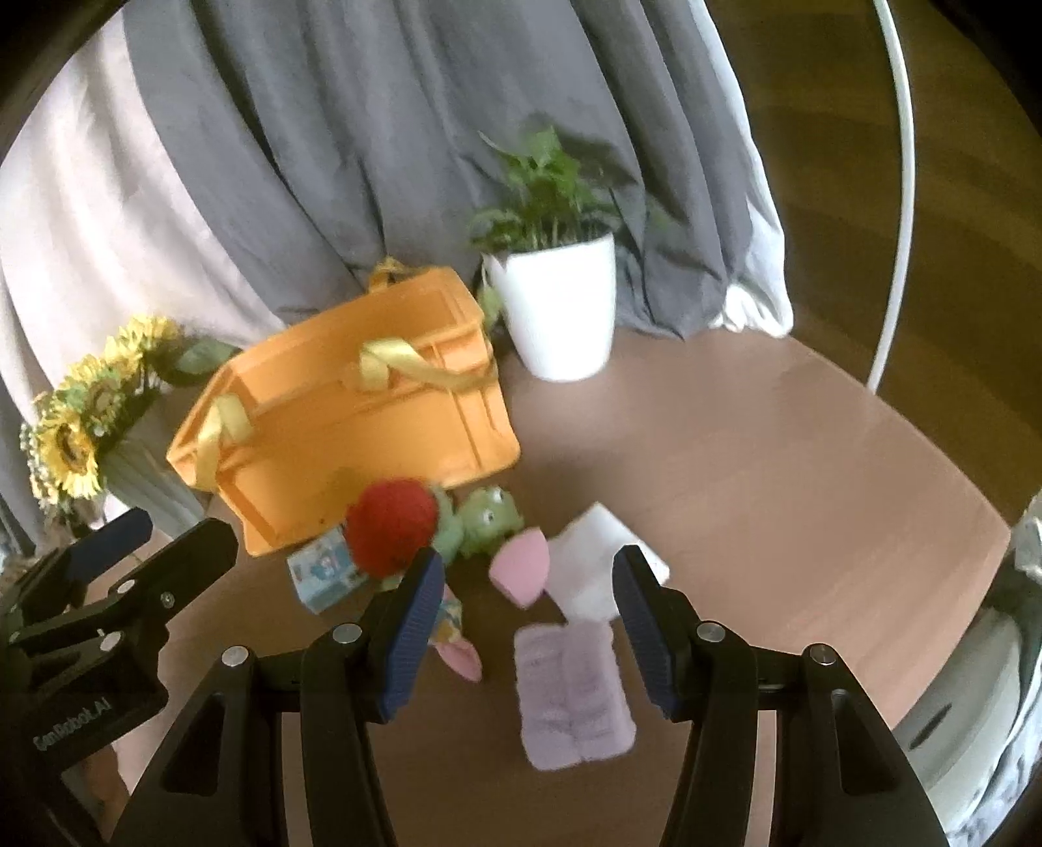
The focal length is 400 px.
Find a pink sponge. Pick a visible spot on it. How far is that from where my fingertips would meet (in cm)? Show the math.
Where the fingertips would meet: at (530, 559), depth ~ 12.9 cm
Pink sponge: at (521, 564), depth ~ 24.9 cm
Forward = object depth - fingertip depth = 24.9 - 12.9 = 12.0 cm
Right of the fingertips ~ -0.5 cm
Down from the fingertips ~ 3.7 cm
Total distance = sqrt(forward**2 + right**2 + down**2) = sqrt(12.0**2 + (-0.5)**2 + 3.7**2) = 12.6 cm
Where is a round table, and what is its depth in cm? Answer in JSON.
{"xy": [815, 457], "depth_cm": 29.6}
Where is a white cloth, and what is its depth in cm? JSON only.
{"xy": [596, 558], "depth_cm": 26.7}
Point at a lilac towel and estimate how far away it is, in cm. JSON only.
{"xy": [574, 691], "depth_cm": 17.1}
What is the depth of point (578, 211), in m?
0.334
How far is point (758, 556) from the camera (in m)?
0.246
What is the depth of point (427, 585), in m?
0.101
